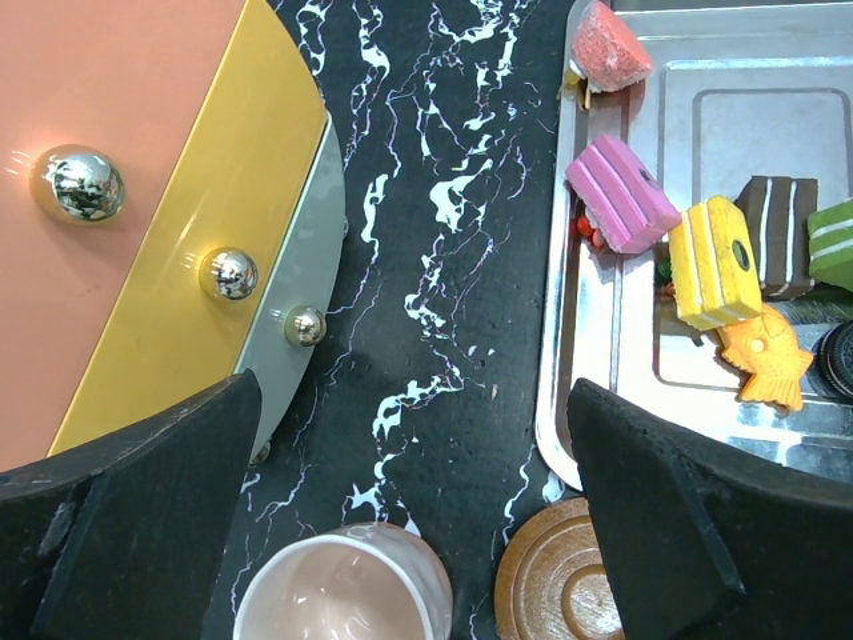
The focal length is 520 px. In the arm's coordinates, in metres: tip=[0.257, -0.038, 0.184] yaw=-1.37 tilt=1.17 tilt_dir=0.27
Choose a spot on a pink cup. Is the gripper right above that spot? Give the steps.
Pink cup: pixel (344, 587)
Where the gripper would land: (465, 438)
Offset right in the picture ≈ -0.070 m
Offset up in the picture ≈ -0.083 m
Picture right, in the arm's axes = (cos(yaw), sin(yaw)) = (cos(-1.37), sin(-1.37)) = (0.199, -0.980)
Picture up, in the arm's axes = (-sin(yaw), cos(yaw)) = (0.980, 0.199)
Move = offset right × picture right + offset up × picture up = -0.070 × (0.199, -0.980) + (-0.083) × (0.980, 0.199) = (-0.095, 0.052) m
Goal = tip + move = (0.257, -0.038) + (-0.095, 0.052) = (0.162, 0.014) m
Distance to move = √((-0.095)² + 0.052²) = 0.108 m
Lined up (within 0.02 m)? 0.108 ≥ 0.02, so no
